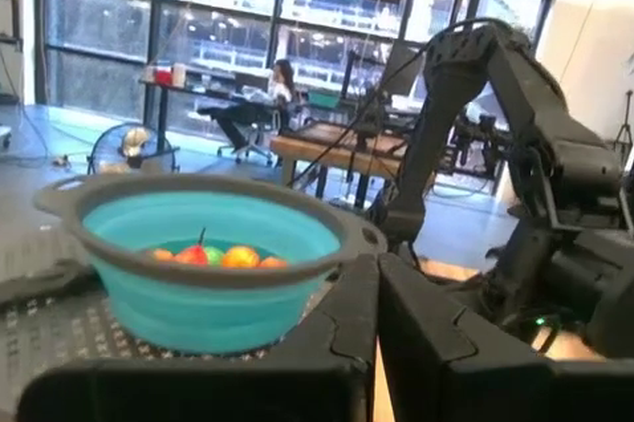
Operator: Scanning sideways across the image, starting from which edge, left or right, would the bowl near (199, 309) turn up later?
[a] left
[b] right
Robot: [b] right
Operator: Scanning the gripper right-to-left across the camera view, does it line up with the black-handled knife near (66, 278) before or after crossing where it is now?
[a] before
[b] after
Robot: [b] after
